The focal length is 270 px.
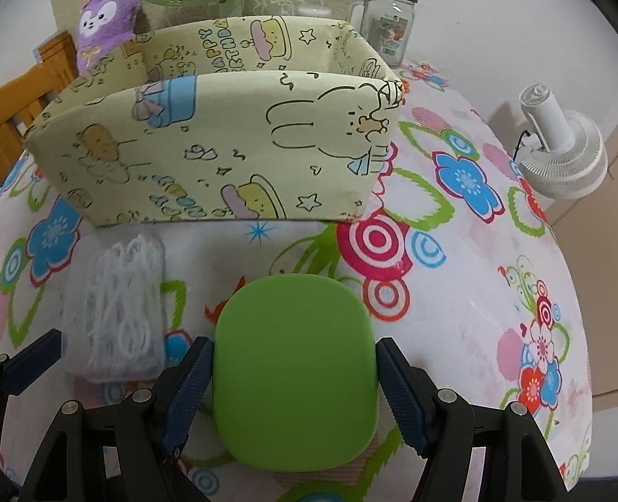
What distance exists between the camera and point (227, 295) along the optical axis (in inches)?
5.58

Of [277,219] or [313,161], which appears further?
[277,219]

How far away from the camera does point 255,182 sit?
131 millimetres

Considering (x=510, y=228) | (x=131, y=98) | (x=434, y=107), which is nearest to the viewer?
(x=131, y=98)

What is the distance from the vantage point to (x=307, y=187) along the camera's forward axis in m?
0.137

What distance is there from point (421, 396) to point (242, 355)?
0.244ft

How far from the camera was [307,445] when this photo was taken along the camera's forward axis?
0.089m

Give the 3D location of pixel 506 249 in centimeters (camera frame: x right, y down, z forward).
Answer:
(16.7, -0.5, 18.1)

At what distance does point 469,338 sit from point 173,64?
318mm

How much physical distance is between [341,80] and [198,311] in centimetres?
13.2

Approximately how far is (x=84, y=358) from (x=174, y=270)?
0.282ft

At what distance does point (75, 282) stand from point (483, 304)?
0.936 ft

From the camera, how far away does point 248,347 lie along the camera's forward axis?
0.109 m

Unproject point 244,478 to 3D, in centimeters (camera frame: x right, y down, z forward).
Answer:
(-3.1, 11.2, 9.4)

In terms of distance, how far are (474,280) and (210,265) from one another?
17.5cm

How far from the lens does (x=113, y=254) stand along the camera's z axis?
130mm

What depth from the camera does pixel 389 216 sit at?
180 millimetres

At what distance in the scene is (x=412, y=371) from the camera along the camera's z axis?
86 mm

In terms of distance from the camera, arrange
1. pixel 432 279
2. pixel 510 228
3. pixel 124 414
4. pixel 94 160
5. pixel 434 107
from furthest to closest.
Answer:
pixel 434 107
pixel 510 228
pixel 432 279
pixel 94 160
pixel 124 414

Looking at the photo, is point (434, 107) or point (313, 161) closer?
point (313, 161)

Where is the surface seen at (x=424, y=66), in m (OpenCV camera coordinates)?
(0.221, -0.351, 0.381)

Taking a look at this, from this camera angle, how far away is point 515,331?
0.145 m

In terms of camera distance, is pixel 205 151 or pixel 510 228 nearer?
pixel 205 151
